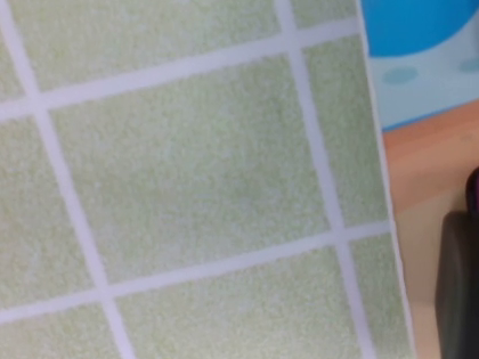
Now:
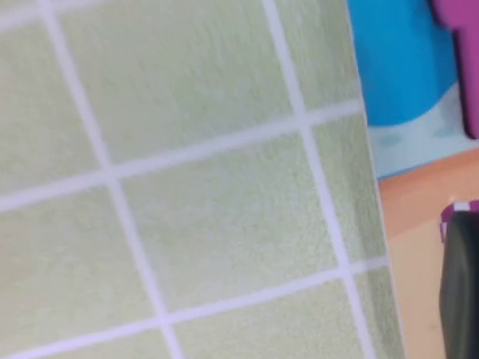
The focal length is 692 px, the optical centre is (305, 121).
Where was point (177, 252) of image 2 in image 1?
[124, 207]
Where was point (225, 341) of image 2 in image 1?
[183, 320]
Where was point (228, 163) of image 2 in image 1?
[193, 93]
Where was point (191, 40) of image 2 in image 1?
out of view
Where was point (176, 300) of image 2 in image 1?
[122, 267]
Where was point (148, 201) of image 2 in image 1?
[88, 139]
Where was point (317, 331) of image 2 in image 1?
[300, 309]
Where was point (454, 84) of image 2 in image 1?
out of view
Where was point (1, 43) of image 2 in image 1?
out of view
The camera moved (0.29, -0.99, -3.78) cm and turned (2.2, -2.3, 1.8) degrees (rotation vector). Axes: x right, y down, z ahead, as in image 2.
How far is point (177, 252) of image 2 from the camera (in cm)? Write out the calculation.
In image 1: (124, 207)
Lens distortion: small
With the camera's turn undone = (124, 207) rotated by (-2.2, 2.3, -1.8) degrees = (156, 238)
Shift in x = 156 - 177 = -21 px
Pixels from centre = 156 - 305 = -149 px
Depth = (focal length * move right - pixels from centre * move ahead) / shift = (692 * 0.29 - (-149) * (-3.78)) / (-21) = (200.68 - 563.22) / (-21) = -362.54 / (-21) = 17.3 cm
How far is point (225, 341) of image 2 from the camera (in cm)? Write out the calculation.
In image 1: (183, 320)
Lens distortion: small
With the camera's turn undone = (183, 320) rotated by (-2.2, 2.3, -1.8) degrees = (217, 351)
Shift in y = 351 - 341 = 10 px
Pixels from centre = 351 - 121 = 230 px
Depth = (focal length * move down - pixels from centre * move ahead) / shift = (692 * (-0.99) - 230 * (-3.78)) / 10 = (-685.08 - (-869.4)) / 10 = 184.32 / 10 = 18.4 cm
